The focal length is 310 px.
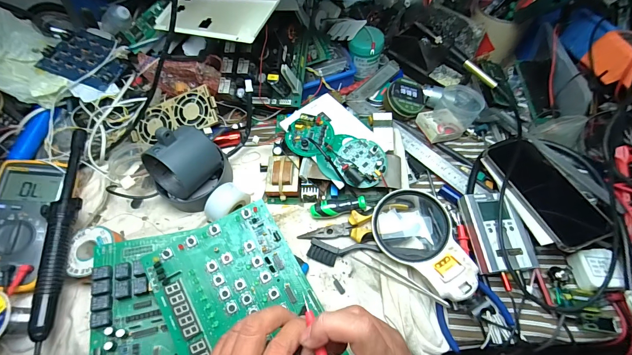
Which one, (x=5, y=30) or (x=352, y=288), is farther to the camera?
(x=5, y=30)

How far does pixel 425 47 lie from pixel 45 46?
63.7 cm

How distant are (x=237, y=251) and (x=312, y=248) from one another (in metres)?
0.099

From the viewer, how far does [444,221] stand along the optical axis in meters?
0.401

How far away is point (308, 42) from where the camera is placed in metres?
0.519

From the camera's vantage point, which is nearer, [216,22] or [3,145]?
[216,22]

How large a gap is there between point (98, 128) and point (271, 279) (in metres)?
0.363

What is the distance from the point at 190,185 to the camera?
0.429m

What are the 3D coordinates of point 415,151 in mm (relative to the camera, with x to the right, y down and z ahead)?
(157, -41, 496)

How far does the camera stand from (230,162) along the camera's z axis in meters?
0.508

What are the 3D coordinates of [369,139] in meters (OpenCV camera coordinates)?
(0.080, -0.058, 0.470)

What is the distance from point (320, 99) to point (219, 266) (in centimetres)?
28.8

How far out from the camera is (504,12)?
0.492m

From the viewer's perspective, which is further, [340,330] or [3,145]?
[3,145]

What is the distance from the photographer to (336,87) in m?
0.538

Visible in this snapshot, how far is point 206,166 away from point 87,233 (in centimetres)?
18.1

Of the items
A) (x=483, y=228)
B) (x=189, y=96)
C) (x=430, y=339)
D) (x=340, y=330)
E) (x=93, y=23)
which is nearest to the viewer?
(x=340, y=330)

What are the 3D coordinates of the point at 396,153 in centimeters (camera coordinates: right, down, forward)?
(12.2, -3.5, 47.3)

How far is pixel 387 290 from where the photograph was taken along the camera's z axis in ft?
1.288

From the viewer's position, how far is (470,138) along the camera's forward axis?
20.44 inches

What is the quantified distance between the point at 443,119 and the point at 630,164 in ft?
0.789

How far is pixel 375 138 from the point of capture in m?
0.470

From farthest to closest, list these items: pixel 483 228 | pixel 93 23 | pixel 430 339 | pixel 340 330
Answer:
pixel 93 23, pixel 483 228, pixel 430 339, pixel 340 330
